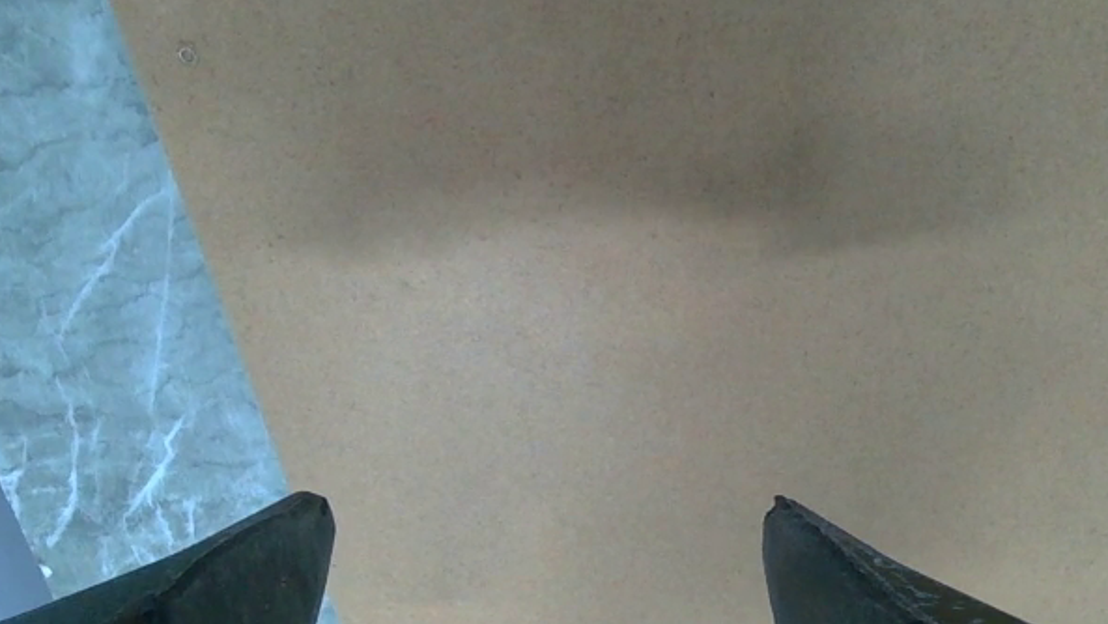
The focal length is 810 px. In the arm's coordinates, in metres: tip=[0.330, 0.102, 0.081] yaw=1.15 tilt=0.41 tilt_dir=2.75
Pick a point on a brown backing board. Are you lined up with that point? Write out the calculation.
Brown backing board: at (690, 238)
Going straight down, the gripper lands at: (558, 358)
Error right in the picture ≈ 0.032 m
Error up in the picture ≈ 0.033 m
Picture right, in the arm's axes = (cos(yaw), sin(yaw)) = (cos(1.15), sin(1.15)) = (0.408, 0.913)
Picture up, in the arm's axes = (-sin(yaw), cos(yaw)) = (-0.913, 0.408)
Move = error right · picture right + error up · picture up = 0.032 · (0.408, 0.913) + 0.033 · (-0.913, 0.408) = (-0.017, 0.043) m
Goal = tip + move = (0.330, 0.102) + (-0.017, 0.043) = (0.313, 0.145) m
Length of the move = √((-0.017)² + 0.043²) = 0.046 m
Lined up (within 0.02 m)? 0.046 ≥ 0.02, so no
